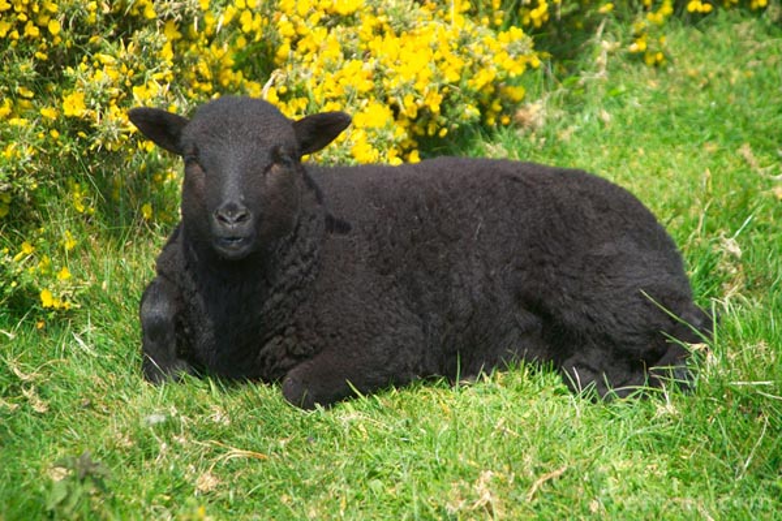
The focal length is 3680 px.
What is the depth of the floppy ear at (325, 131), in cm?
438.0
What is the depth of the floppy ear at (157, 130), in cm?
438.0
